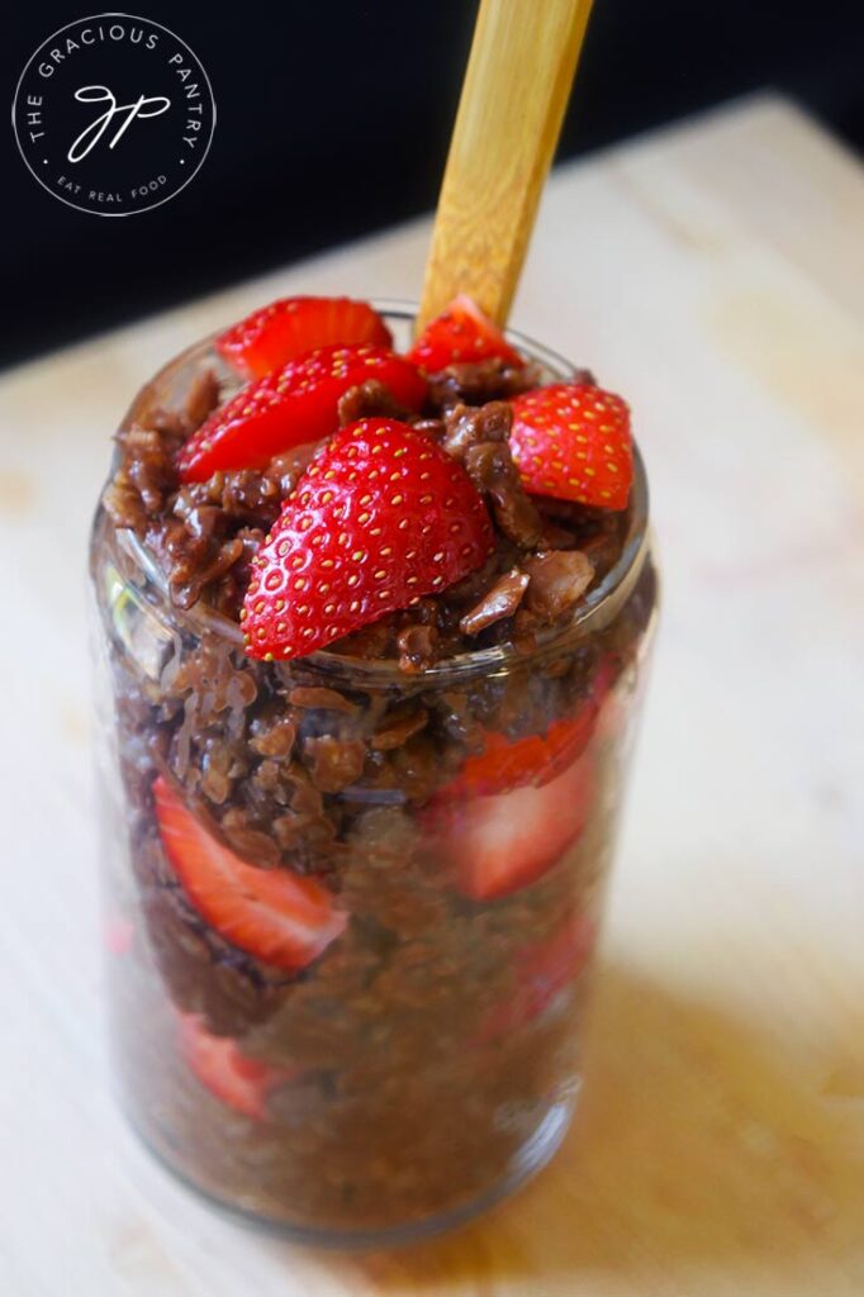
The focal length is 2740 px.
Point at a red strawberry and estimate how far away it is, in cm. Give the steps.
Position in the image: (364, 538)
Endpoints: (247, 640), (454, 461)
Apparent size = √((454 - 247)² + (640 - 461)²) = 274 px
Real size ≈ 3.4 cm
Distance from the camera = focal length · real size / apparent size = 2740 · 3.4 / 274 = 34.0 cm
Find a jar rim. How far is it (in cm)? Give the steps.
Position in the image: (454, 664)
Endpoints: (112, 532), (634, 579)
Apparent size = √((634 - 112)² + (579 - 532)²) = 524 px
Real size ≈ 6.7 cm
Distance from the camera = focal length · real size / apparent size = 2740 · 6.7 / 524 = 35.0 cm
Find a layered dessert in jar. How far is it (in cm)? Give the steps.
Position in the image: (365, 758)
Endpoints: (338, 1238), (384, 310)
Apparent size = √((384 - 338)² + (1238 - 310)²) = 929 px
Real size ≈ 12.2 cm
Distance from the camera = focal length · real size / apparent size = 2740 · 12.2 / 929 = 36.0 cm
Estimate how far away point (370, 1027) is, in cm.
37.5
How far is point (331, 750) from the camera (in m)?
0.340
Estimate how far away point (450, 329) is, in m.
0.373
